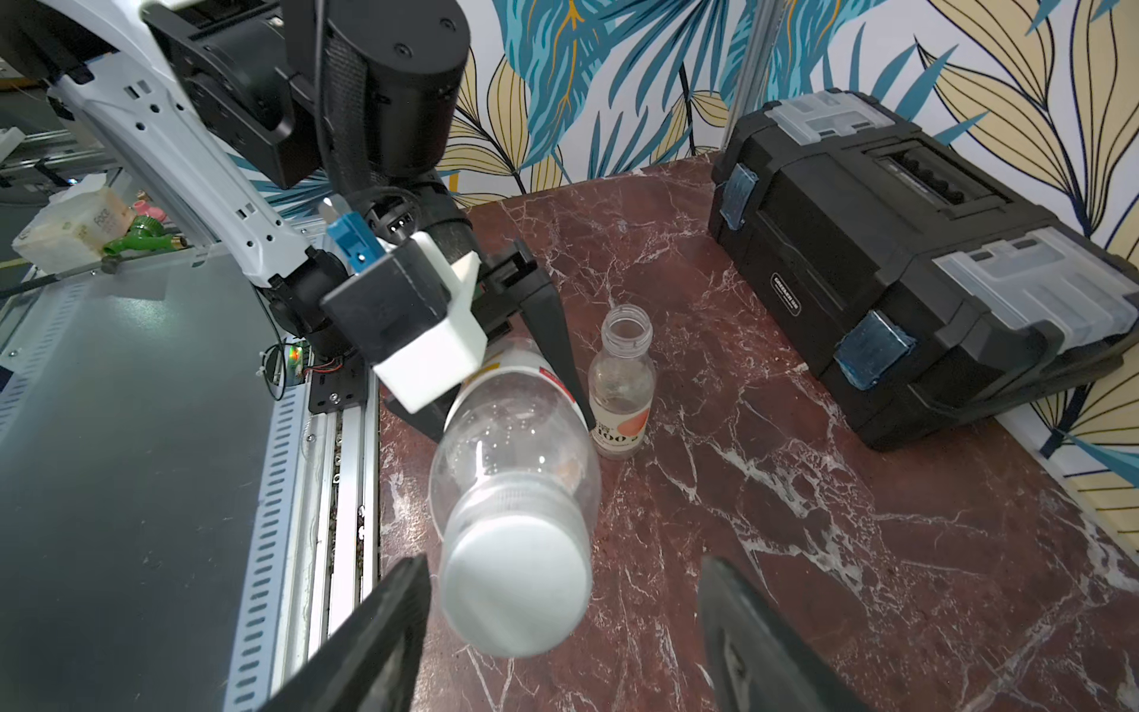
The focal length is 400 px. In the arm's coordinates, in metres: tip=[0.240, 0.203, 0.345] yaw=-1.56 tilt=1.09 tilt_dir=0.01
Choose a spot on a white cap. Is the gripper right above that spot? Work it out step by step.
White cap: at (516, 577)
Spot straight below the gripper: (562, 578)
Offset right in the picture ≈ -0.010 m
Offset up in the picture ≈ 0.000 m
Picture right, in the arm's axes = (cos(yaw), sin(yaw)) = (cos(-1.56), sin(-1.56)) = (0.011, -1.000)
Picture up, in the arm's axes = (-sin(yaw), cos(yaw)) = (1.000, 0.011)
Move = offset right × picture right + offset up × picture up = -0.010 × (0.011, -1.000) + 0.000 × (1.000, 0.011) = (0.000, 0.010) m
Target = tip + move = (0.240, 0.203) + (0.000, 0.010) = (0.240, 0.213) m
Distance to move = √(0.000² + 0.010²) = 0.010 m
Lined up (within 0.02 m)? 0.010 < 0.02, so yes
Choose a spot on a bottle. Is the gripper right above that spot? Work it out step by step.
Bottle: at (516, 473)
Spot straight below the gripper: (562, 578)
Offset right in the picture ≈ -0.012 m
Offset up in the picture ≈ 0.023 m
Picture right, in the arm's axes = (cos(yaw), sin(yaw)) = (cos(-1.56), sin(-1.56)) = (0.011, -1.000)
Picture up, in the arm's axes = (-sin(yaw), cos(yaw)) = (1.000, 0.011)
Move = offset right × picture right + offset up × picture up = -0.012 × (0.011, -1.000) + 0.023 × (1.000, 0.011) = (0.023, 0.012) m
Target = tip + move = (0.240, 0.203) + (0.023, 0.012) = (0.263, 0.215) m
Distance to move = √(0.023² + 0.012²) = 0.026 m
Lined up (within 0.02 m)? 0.026 ≥ 0.02, so no
